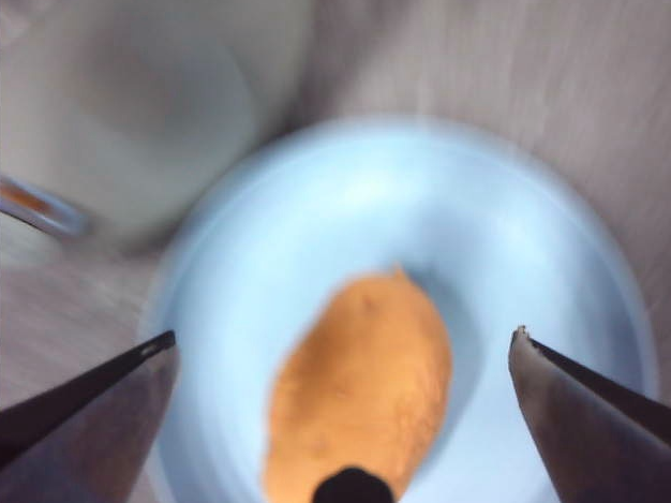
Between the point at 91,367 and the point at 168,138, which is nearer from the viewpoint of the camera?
the point at 168,138

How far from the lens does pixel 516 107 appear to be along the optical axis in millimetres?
228

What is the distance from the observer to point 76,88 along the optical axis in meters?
0.146

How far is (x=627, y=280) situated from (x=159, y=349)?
18.7cm

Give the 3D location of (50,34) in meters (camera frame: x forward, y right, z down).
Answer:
(0.131, -0.076, -0.058)

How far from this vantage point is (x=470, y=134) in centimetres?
22.9

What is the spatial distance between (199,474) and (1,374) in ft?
0.422

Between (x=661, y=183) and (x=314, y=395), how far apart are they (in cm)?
17.3

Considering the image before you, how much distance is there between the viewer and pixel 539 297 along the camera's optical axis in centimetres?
20.0

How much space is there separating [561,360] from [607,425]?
0.075 feet

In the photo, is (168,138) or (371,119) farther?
(371,119)

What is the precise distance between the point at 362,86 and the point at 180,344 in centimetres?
15.4

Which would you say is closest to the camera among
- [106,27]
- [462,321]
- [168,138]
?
[106,27]

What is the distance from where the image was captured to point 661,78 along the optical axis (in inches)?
8.53

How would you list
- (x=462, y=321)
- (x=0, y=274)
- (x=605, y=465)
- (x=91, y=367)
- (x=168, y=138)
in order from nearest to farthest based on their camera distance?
(x=605, y=465), (x=168, y=138), (x=462, y=321), (x=91, y=367), (x=0, y=274)

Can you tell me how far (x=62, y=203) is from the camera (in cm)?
17.4

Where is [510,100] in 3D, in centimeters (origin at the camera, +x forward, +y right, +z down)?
(23.0, 8.4, -7.2)

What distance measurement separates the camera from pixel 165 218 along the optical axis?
0.706 feet

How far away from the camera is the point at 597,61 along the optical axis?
0.738 ft

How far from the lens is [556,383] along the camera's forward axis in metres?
0.091

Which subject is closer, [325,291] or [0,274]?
[325,291]

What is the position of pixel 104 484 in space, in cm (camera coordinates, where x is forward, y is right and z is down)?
(7.3, -3.4, 3.5)

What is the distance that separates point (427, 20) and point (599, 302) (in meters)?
0.162
